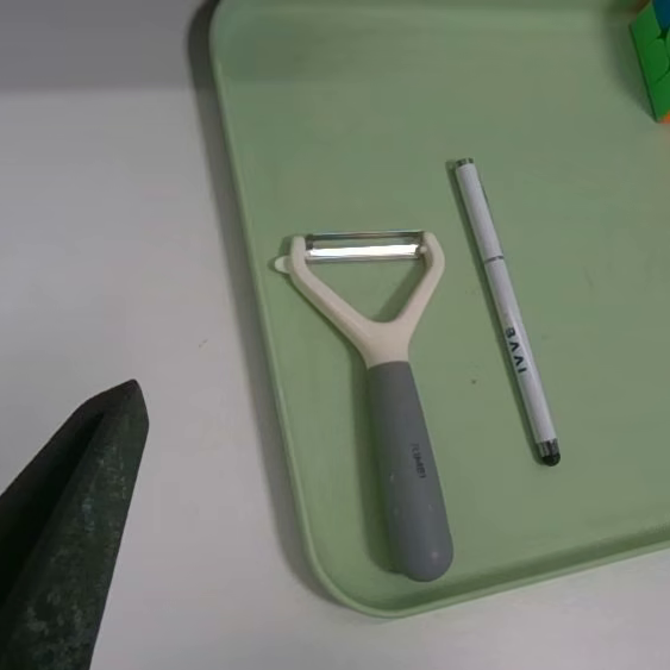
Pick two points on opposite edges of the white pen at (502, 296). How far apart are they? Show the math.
True span ≈ 14.0 cm
Edges: (462, 160), (553, 466)
Span in pixels = √((553 − 462)² + (466 − 160)²) = 319 px
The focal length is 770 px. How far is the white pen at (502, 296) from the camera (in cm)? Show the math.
Depth = focal length × true span ÷ span in pixels = 770 × 14.0 ÷ 319 = 33.8 cm
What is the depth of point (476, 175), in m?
0.34
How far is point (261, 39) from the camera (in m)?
0.33
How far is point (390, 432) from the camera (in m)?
0.30
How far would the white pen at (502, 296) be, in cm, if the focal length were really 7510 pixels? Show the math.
Depth = focal length × true span ÷ span in pixels = 7510 × 14.0 ÷ 319 = 329.6 cm
